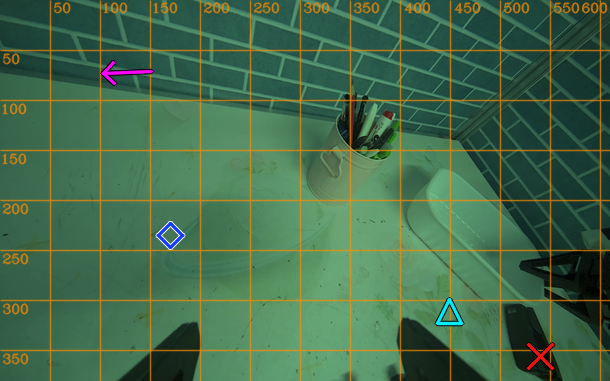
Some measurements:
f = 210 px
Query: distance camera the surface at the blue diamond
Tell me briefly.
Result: 26.9 centimetres.
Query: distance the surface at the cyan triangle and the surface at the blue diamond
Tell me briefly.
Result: Best guess: 44.7 centimetres.
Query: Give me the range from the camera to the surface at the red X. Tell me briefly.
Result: Roughly 34.3 centimetres from the viewpoint.
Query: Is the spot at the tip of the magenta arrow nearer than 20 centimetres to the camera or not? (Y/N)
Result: N
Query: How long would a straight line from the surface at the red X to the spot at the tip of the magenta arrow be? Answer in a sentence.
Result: That's roughly 83.7 centimetres.
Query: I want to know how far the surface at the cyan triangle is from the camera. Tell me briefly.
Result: Roughly 36.0 centimetres from the viewpoint.
